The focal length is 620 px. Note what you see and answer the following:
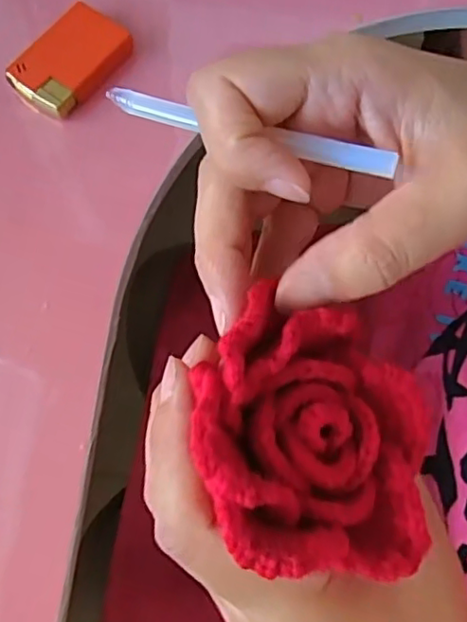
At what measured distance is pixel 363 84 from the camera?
0.17 metres

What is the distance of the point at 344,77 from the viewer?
165 millimetres

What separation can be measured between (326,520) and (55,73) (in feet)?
0.79

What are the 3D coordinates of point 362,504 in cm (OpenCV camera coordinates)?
(3.5, 5.2, 17.8)

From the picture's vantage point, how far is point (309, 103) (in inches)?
6.64

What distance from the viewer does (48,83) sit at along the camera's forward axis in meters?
0.29

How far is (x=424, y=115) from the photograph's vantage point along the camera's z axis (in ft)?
0.56

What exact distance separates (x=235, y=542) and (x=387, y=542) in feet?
0.16

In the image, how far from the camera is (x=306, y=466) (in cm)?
17.3

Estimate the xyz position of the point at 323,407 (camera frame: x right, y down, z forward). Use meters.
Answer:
(0.025, 0.026, 0.177)

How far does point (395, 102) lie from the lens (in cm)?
17.0

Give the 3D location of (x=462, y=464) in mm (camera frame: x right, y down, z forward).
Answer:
(131, 86, 377)

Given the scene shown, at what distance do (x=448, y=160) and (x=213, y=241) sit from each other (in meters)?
0.07

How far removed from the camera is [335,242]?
0.554 feet

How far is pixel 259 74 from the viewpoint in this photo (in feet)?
0.53
